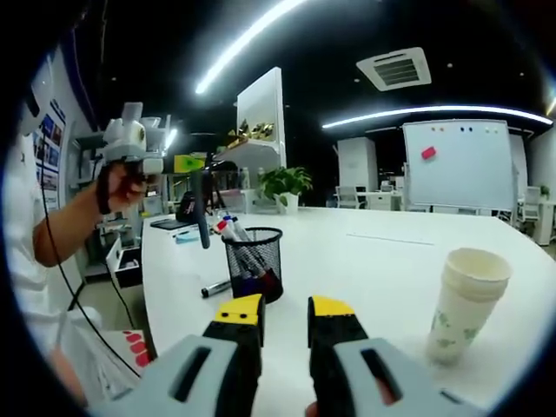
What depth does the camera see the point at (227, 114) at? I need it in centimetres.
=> 370.0 centimetres.
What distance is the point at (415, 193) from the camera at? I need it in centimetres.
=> 105.6 centimetres.
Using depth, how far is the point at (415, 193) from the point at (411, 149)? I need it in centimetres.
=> 31.2 centimetres.
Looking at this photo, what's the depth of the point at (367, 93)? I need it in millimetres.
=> 2721 millimetres.
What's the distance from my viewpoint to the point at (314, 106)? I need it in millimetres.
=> 3541 millimetres.
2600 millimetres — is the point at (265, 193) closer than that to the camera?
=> Yes.
